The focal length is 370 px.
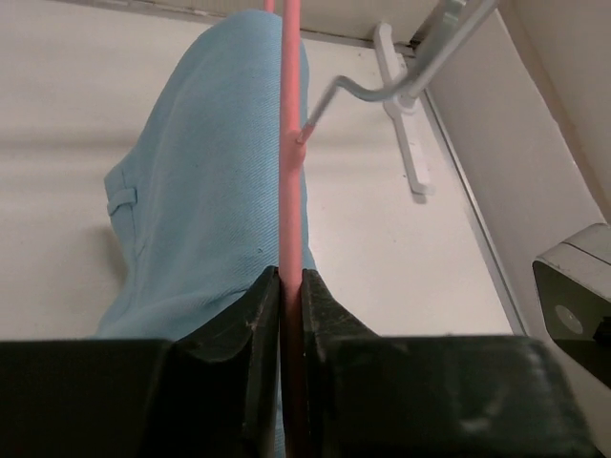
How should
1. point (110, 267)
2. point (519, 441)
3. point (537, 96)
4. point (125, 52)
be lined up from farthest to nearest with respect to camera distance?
1. point (537, 96)
2. point (125, 52)
3. point (110, 267)
4. point (519, 441)

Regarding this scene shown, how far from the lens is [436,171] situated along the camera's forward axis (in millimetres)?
673

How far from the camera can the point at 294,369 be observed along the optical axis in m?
0.110

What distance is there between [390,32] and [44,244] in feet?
2.331

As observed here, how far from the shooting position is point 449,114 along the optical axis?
0.762m

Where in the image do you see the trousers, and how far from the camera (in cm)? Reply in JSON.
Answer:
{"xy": [205, 200], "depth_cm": 18.9}

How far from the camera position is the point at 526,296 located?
65.8 cm

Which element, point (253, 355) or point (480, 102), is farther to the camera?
point (480, 102)

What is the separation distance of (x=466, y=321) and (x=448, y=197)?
218mm

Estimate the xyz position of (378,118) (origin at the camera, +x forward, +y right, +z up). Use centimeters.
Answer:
(65.8, 12.4, 20.4)

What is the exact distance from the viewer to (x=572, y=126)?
25.24 inches

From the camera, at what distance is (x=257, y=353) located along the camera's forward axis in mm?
80

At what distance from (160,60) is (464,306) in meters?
0.579

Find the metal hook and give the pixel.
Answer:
(379, 93)

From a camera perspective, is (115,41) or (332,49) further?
(332,49)

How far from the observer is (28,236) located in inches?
14.74

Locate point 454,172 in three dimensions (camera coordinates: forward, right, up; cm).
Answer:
(70.8, 27.9, 11.8)

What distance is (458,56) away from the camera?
74.2 cm

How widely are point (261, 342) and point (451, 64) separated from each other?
824 millimetres
